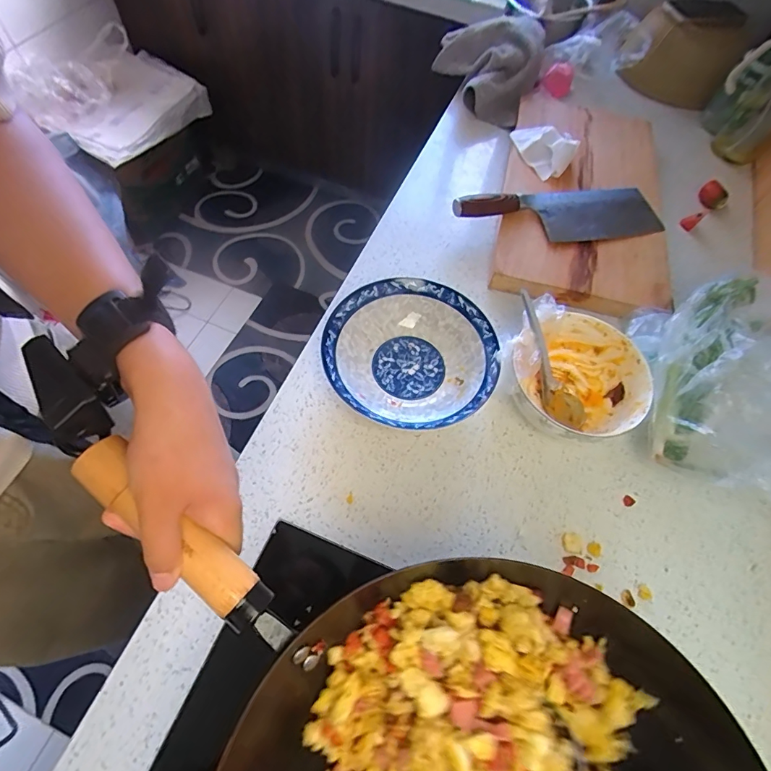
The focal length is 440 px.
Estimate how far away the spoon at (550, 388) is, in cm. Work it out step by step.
Edge pixels: (521, 291), (584, 423)
Actual size across the line of sight ~ 16.9 cm
Size in pixels = sqrt((584 - 521)**2 + (423 - 291)**2) = 146 px
Depth = focal length * actual size / size in pixels = 440 * 16.9 / 146 = 50.9 cm
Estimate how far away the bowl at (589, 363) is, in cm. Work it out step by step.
Edge pixels: (514, 373), (651, 373)
Actual size across the line of sight ~ 15.7 cm
Size in pixels = 651 - 514 = 137 px
Depth = focal length * actual size / size in pixels = 440 * 15.7 / 137 = 50.4 cm
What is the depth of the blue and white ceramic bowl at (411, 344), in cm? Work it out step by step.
Edge pixels: (320, 355), (500, 355)
Actual size across the line of sight ~ 21.3 cm
Size in pixels = 500 - 320 = 180 px
Depth = focal length * actual size / size in pixels = 440 * 21.3 / 180 = 52.1 cm
